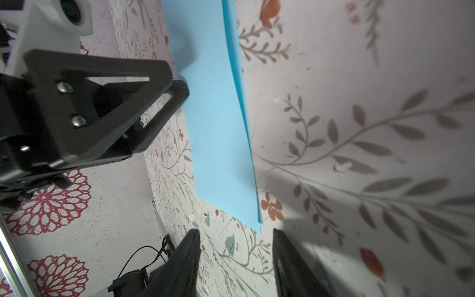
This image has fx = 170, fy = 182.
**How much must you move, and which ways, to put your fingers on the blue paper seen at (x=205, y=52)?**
left by 2.0 centimetres, then up by 8.9 centimetres, then forward by 7.4 centimetres

